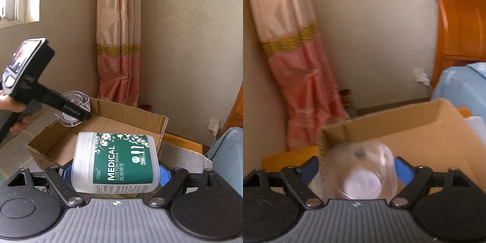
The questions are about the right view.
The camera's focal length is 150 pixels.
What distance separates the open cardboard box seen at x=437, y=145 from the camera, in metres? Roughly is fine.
Estimated at 0.27 m.
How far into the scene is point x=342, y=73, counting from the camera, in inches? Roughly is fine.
Looks like 34 in.
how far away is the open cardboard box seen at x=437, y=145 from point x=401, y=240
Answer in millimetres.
Roughly 265 mm in a straight line.
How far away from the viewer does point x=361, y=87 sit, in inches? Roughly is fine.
I'd say 39 in.
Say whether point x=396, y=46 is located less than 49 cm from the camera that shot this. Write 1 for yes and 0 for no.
0
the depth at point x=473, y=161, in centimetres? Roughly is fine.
Its depth is about 20 cm.
